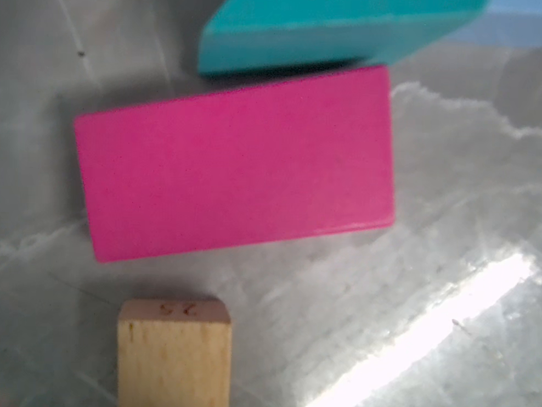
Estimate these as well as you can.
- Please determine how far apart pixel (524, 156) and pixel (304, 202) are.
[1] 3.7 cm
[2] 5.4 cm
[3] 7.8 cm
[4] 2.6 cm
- 2
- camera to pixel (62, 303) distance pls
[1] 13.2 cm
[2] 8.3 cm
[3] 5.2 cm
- 2
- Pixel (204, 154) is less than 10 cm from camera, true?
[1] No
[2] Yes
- 2
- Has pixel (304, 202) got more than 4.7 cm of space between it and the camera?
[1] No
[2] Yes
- 2
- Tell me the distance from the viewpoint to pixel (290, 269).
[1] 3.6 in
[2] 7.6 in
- 1
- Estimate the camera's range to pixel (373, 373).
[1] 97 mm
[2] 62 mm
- 1
